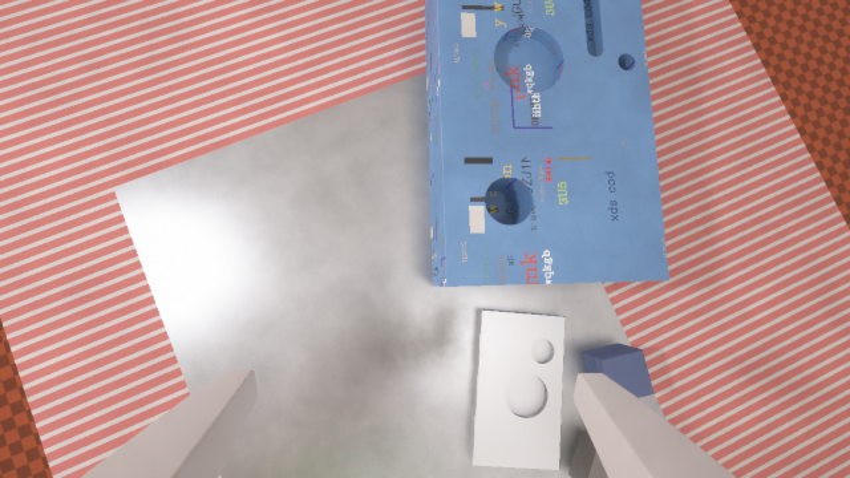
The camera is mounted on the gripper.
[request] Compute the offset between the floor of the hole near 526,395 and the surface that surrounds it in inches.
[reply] 0.2 inches.
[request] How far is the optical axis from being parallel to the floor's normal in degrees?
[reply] 8 deg.
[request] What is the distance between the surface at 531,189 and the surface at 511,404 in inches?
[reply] 5.9 inches.
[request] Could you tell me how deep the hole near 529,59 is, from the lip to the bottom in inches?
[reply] 0.4 inches.
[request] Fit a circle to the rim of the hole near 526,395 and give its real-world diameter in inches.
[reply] 1.2 inches.
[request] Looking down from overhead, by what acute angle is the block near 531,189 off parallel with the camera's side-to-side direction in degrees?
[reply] 88 deg.
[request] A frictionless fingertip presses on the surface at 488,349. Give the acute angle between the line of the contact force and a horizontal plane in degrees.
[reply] 90 deg.
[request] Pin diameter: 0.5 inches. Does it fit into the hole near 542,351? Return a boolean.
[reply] True
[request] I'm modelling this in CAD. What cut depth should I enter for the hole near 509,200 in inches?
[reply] 1.3 inches.
